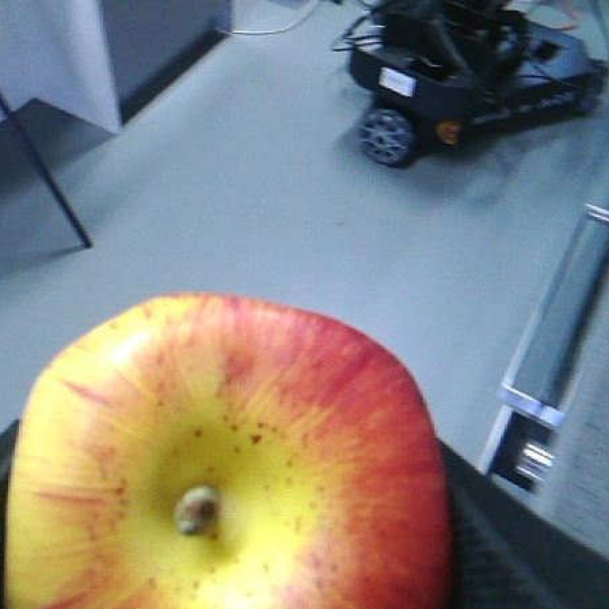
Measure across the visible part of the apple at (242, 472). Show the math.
True size ≈ 6.0 cm
Endpoints: (11, 472), (442, 472)
Size in pixels = 442 - 11 = 431 px
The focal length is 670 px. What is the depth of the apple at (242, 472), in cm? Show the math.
Depth = focal length * true size / size in pixels = 670 * 6.0 / 431 = 9.3 cm
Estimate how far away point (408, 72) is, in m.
1.669
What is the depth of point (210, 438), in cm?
9.6
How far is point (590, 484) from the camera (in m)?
0.385
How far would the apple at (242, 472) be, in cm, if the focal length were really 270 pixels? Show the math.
Depth = focal length * true size / size in pixels = 270 * 6.0 / 431 = 3.8 cm
